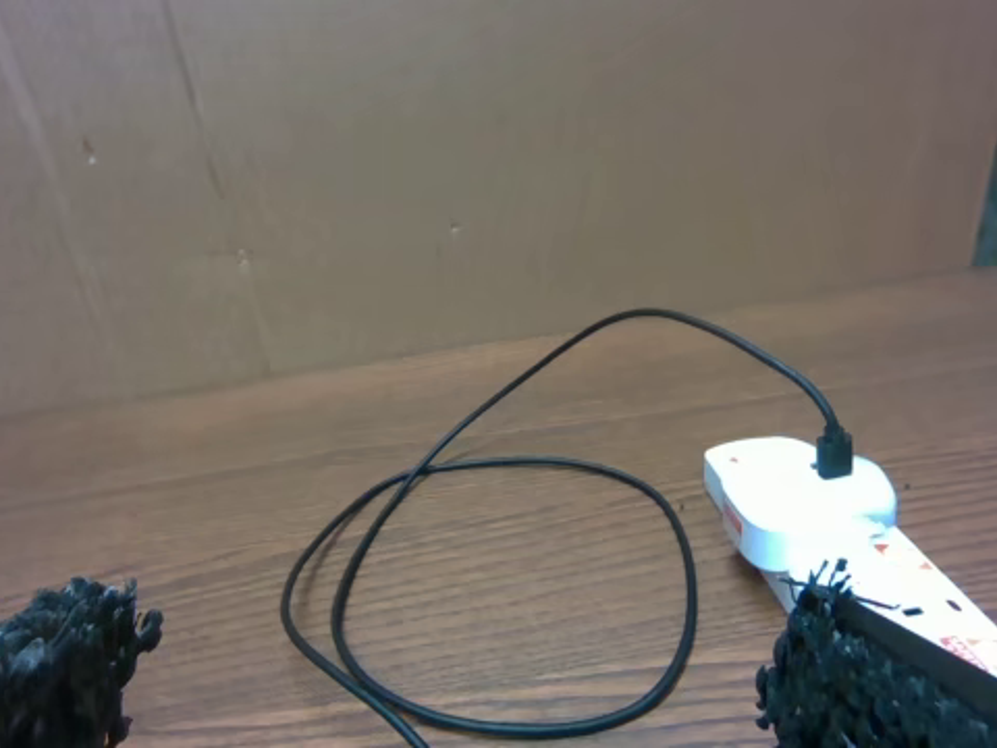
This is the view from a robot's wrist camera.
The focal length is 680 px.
How far ahead along the tool axis is the black plug from the TCP (m)? -> Roughly 0.191 m.
So is the black plug left of the fingers, or right of them? -> That's right.
